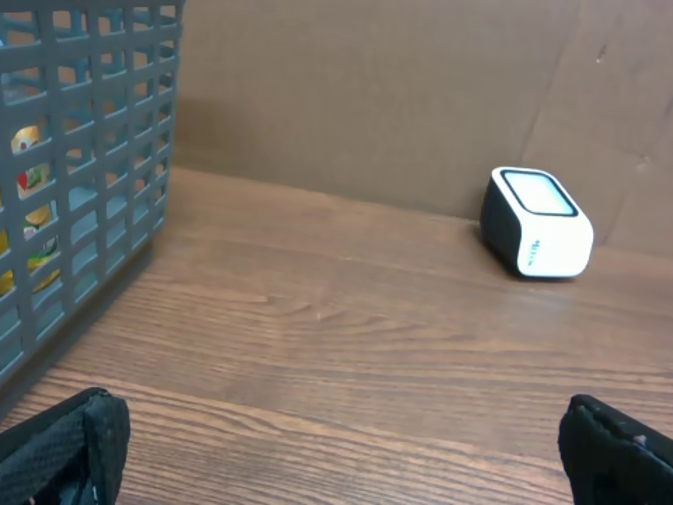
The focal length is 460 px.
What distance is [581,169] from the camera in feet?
1.888

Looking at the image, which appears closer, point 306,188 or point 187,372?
point 187,372

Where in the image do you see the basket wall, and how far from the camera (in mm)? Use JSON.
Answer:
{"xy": [60, 226], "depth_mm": 255}

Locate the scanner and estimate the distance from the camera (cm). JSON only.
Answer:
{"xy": [537, 225], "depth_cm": 47.2}

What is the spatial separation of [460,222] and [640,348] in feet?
0.855

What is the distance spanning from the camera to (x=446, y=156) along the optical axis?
595 millimetres

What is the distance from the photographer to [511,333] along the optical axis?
1.351 feet

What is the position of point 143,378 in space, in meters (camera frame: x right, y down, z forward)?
(-0.132, 0.086, 0.312)

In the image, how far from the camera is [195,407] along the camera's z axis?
29.7 cm

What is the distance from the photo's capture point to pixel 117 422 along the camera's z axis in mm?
98

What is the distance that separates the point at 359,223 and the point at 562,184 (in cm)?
27.2

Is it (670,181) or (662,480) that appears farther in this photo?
(670,181)

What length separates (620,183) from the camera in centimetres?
57.8

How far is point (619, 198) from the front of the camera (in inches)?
23.12

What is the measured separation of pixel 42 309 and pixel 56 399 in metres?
0.067

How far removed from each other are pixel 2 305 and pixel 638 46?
2.057 ft

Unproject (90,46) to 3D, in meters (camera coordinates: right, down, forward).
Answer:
(-0.133, -0.111, 0.245)

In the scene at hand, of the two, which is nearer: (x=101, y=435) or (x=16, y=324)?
(x=101, y=435)

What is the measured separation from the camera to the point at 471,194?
0.613 metres
